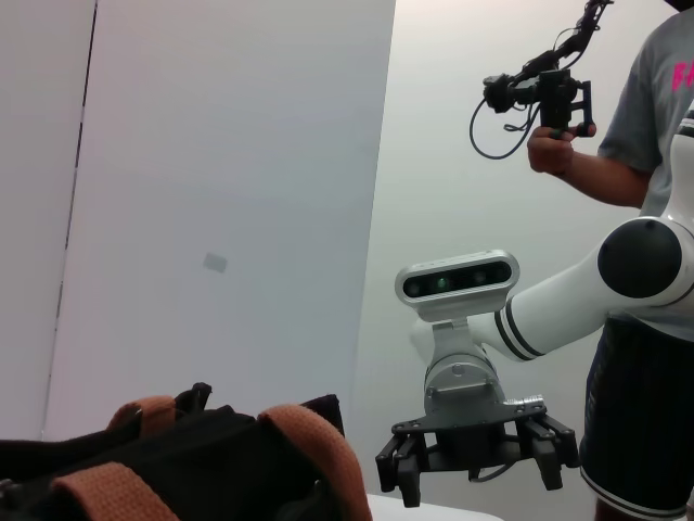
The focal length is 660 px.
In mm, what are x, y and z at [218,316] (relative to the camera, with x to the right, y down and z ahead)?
(-162, 70, 885)

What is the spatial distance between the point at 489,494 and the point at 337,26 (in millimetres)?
1693

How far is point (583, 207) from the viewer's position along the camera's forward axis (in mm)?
2641

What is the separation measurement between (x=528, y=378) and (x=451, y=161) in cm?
90.6

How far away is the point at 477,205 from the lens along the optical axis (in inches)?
104.92

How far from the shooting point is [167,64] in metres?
0.90

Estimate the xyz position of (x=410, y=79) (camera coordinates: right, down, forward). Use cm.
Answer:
(29.4, -76.5, 275.3)

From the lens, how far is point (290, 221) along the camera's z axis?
0.89 metres

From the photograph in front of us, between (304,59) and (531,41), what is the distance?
2.10 m

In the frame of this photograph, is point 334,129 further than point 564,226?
No

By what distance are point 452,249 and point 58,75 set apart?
78.45 inches

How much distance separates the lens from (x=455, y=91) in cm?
272.3

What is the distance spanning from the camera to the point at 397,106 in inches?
107.60

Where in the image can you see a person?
(651,118)

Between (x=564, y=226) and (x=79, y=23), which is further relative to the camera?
(x=564, y=226)

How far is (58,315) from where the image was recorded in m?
0.88

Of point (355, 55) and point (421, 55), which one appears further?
point (421, 55)

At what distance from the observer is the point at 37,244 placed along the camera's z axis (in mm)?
823
